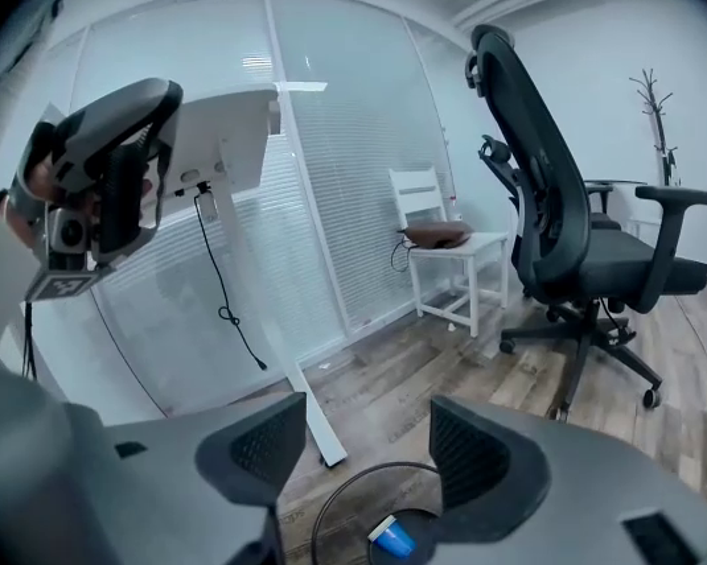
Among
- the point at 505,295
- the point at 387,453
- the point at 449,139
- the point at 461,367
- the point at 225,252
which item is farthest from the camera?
the point at 449,139

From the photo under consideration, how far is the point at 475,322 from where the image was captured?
84.4 cm

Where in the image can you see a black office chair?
[567, 231]

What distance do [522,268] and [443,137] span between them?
4.281 feet

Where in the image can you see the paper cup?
[393,540]

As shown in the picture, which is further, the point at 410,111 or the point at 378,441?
the point at 410,111

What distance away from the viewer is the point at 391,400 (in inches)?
25.98

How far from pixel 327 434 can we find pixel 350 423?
11.7 cm

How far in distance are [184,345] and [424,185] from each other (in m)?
1.512

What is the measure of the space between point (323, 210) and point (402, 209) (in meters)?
0.421

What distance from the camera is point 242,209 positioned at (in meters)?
0.801

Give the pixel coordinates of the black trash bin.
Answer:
[317,526]

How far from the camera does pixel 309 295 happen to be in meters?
0.996

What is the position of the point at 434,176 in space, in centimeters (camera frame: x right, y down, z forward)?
(49.8, -67.7, 112.8)

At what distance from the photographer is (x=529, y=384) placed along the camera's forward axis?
504 mm

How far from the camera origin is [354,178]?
98.8cm

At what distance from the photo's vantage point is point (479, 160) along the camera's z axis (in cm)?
147.8

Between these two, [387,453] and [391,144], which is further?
[391,144]

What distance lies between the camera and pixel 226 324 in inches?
32.77

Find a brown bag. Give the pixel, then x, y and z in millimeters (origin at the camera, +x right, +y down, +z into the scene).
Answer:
[436,236], at (367, -206, 836)

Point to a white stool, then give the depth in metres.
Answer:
(453, 268), 1.482 metres

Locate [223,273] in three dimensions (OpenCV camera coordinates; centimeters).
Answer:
(-57.2, -4.2, 80.8)
